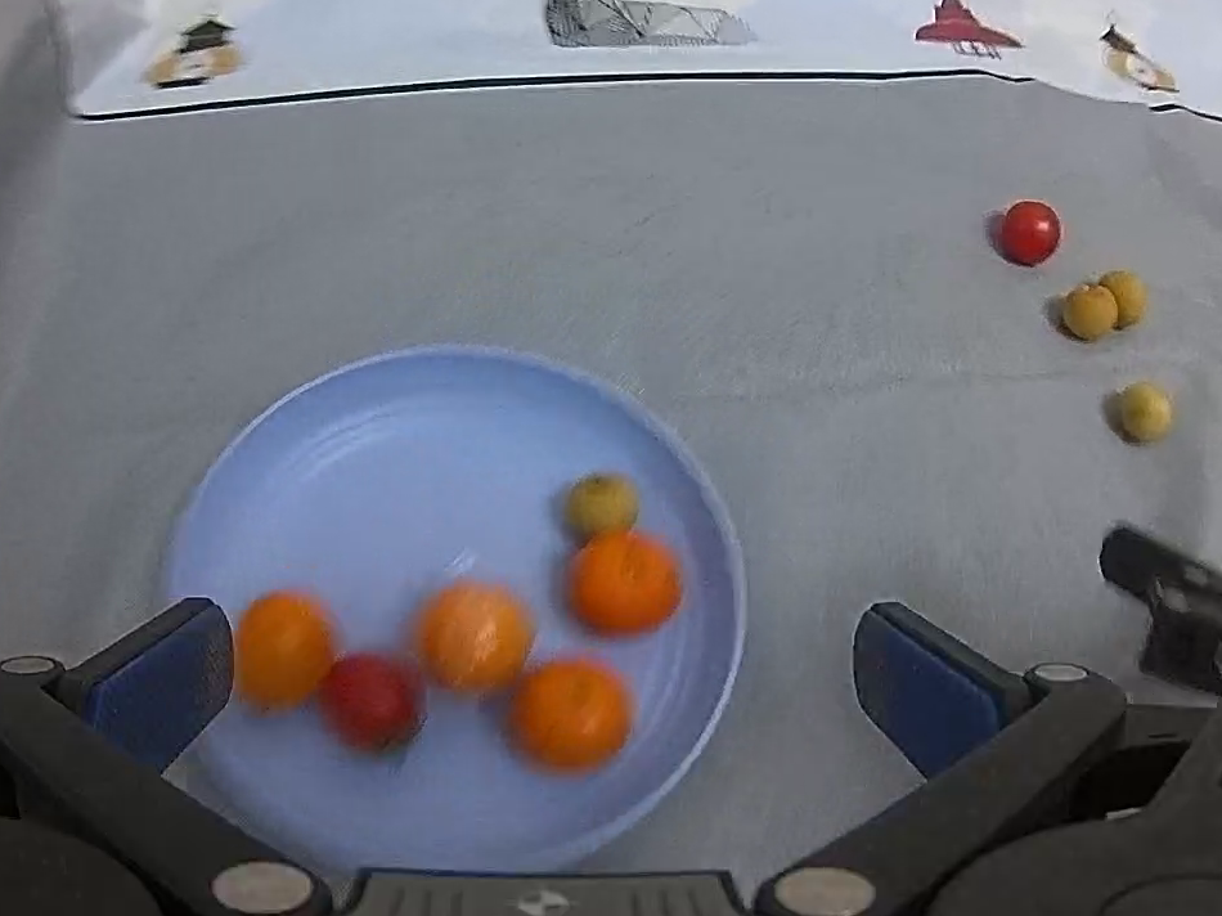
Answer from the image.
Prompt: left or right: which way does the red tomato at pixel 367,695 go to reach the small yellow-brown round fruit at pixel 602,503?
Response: right

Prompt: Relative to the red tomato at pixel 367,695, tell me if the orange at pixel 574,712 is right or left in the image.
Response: right

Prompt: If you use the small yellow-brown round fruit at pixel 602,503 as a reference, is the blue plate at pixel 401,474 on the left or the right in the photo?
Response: left

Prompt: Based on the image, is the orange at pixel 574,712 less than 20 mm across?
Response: no

